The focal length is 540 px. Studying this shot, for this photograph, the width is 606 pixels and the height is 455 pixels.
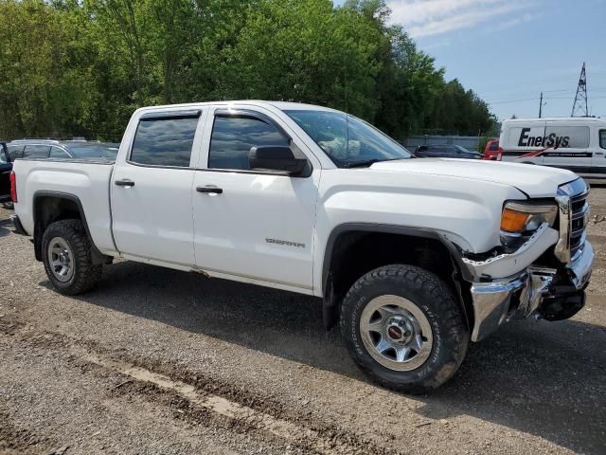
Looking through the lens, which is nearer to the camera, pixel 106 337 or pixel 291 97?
pixel 106 337

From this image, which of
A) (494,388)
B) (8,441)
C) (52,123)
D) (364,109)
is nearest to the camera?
(8,441)

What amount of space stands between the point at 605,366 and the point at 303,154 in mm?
2717

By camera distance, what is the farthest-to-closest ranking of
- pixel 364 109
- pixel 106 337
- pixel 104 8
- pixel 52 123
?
1. pixel 364 109
2. pixel 52 123
3. pixel 104 8
4. pixel 106 337

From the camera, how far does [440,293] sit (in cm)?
332

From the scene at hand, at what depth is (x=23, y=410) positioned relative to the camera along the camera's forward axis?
338 centimetres

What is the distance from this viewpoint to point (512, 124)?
18.4m

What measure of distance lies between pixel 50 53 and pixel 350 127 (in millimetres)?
25789

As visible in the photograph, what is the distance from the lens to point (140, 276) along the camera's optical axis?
651 centimetres

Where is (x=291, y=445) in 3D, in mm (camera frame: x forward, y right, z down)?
(2973, -66, 1213)

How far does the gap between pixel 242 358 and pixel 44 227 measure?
321cm

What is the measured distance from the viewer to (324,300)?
382 centimetres

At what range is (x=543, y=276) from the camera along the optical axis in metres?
3.32

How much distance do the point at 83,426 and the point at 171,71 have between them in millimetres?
24187

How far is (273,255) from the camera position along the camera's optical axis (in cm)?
403

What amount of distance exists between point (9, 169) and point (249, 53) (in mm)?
19569

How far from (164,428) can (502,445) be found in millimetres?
1931

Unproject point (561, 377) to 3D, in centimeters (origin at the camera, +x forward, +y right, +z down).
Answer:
(376, 182, 106)

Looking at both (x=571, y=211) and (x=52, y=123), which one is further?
(x=52, y=123)

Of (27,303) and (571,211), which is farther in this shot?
(27,303)

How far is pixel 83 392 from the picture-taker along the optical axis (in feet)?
11.8

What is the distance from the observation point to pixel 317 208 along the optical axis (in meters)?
3.76

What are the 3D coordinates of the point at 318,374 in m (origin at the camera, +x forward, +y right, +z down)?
(3.86, 0.11, 1.06)
